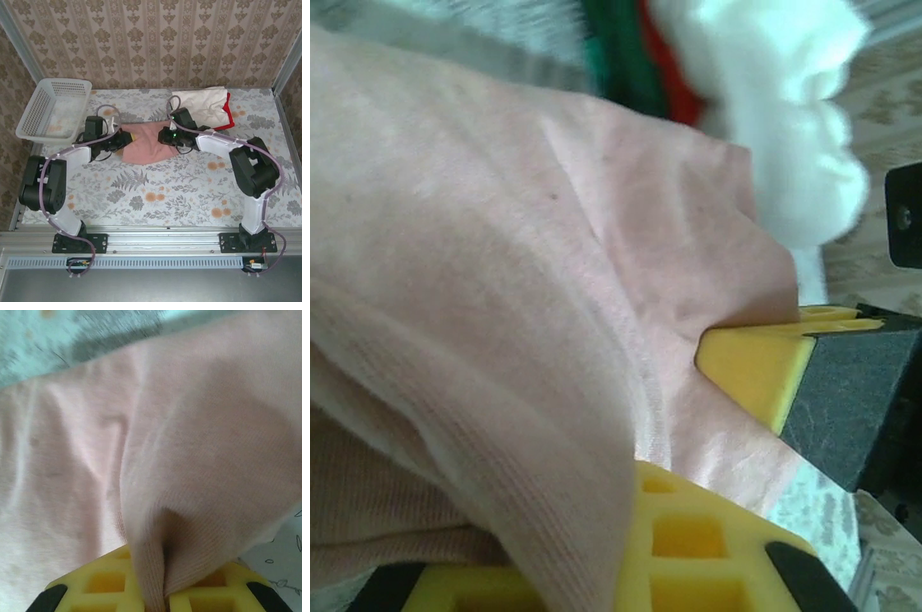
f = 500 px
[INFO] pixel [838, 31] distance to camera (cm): 40.9
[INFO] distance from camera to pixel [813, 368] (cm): 16.5
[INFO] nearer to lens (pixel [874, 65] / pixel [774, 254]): pixel [774, 254]
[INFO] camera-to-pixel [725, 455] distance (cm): 18.3
